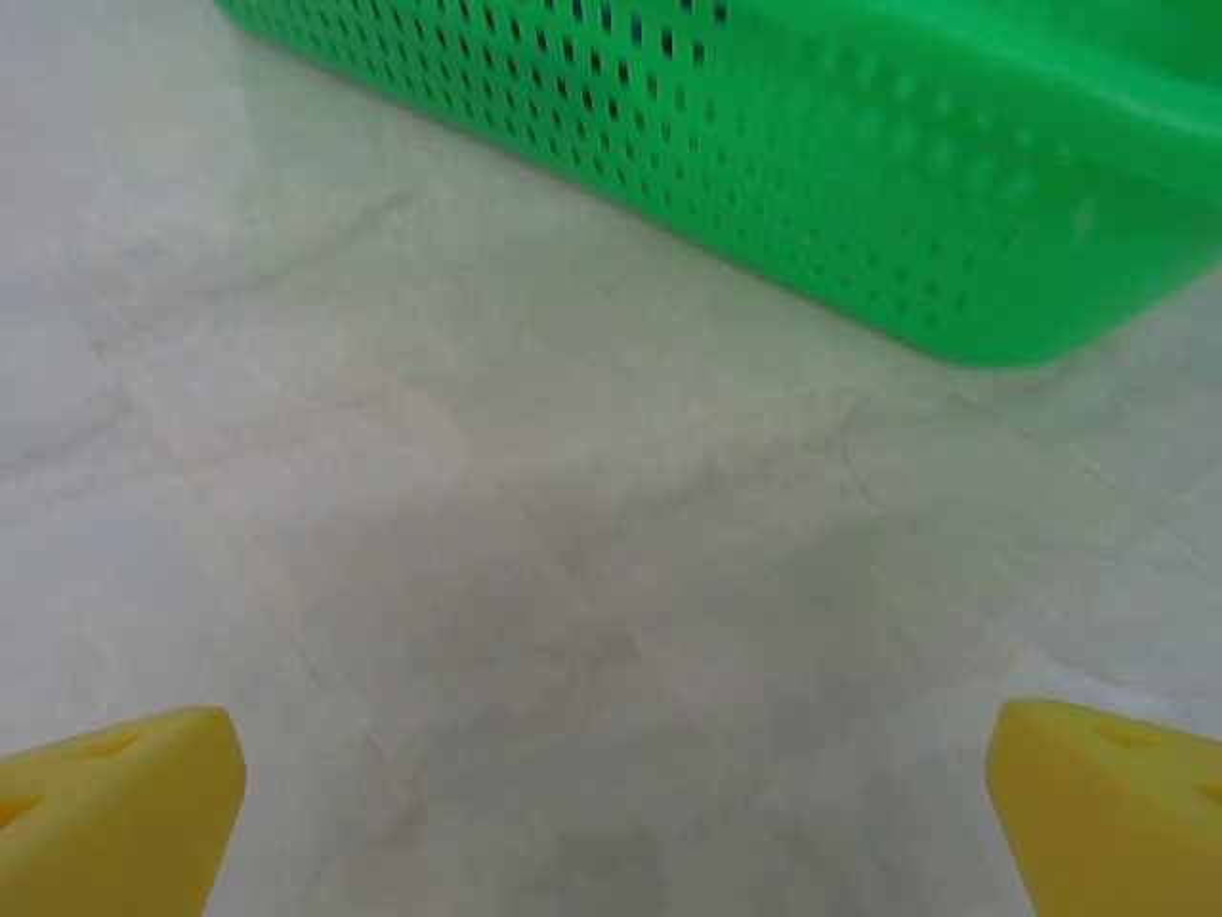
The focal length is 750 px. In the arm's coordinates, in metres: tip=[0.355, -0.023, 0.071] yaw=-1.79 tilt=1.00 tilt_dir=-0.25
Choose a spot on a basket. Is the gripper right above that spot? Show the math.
Basket: at (986, 176)
Where the gripper would land: (600, 804)
Error right in the picture ≈ 0.069 m
Error up in the picture ≈ 0.097 m
Picture right, in the arm's axes = (cos(yaw), sin(yaw)) = (cos(-1.79), sin(-1.79)) = (-0.217, -0.976)
Picture up, in the arm's axes = (-sin(yaw), cos(yaw)) = (0.976, -0.217)
Move = error right · picture right + error up · picture up = 0.069 · (-0.217, -0.976) + 0.097 · (0.976, -0.217) = (0.080, -0.088) m
Goal = tip + move = (0.355, -0.023) + (0.080, -0.088) = (0.435, -0.111) m
Length of the move = √(0.080² + (-0.088)²) = 0.119 m
Lined up (within 0.02 m)? 0.119 ≥ 0.02, so no
